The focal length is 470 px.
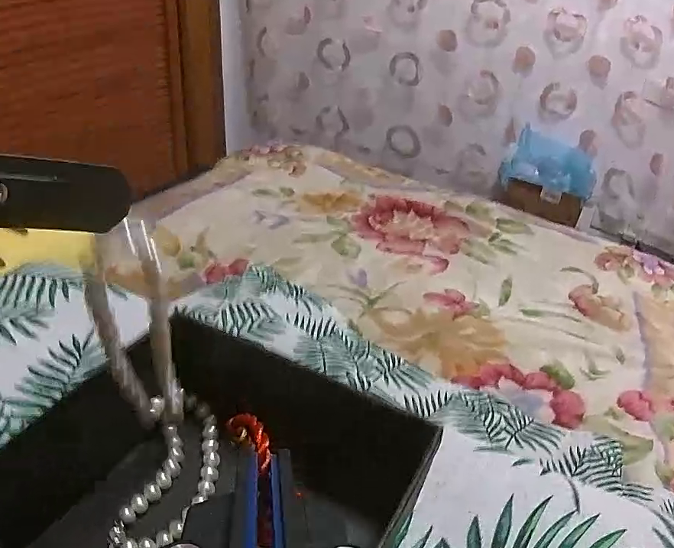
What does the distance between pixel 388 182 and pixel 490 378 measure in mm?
761

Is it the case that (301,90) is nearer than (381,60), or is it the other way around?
(381,60)

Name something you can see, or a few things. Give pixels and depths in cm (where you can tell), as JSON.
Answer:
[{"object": "wooden wardrobe door", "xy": [22, 1], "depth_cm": 66.3}, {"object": "pearl necklace", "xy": [163, 483]}, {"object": "fern-print cloth", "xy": [534, 521], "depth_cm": 17.8}, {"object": "matt black tray", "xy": [343, 437], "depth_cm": 17.4}, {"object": "red cord", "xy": [255, 437]}]

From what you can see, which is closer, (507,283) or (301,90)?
(507,283)

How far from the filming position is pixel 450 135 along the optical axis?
1893 mm

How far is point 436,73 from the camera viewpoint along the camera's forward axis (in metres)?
1.793

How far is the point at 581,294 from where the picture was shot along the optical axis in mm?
914

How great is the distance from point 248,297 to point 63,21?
29.03 inches

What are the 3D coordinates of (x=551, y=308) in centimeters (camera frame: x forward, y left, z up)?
(85.5, -42.1, -5.3)

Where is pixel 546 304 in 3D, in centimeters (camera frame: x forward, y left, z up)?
(87.0, -41.8, -4.7)

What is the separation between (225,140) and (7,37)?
156.8 cm

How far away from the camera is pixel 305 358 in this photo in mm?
570

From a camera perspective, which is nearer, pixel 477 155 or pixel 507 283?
pixel 507 283

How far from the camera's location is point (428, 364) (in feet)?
2.211

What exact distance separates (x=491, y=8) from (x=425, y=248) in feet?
4.050

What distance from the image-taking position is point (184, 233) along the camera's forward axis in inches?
35.64

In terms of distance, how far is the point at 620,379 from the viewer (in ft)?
2.249

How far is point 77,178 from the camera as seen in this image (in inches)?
4.16
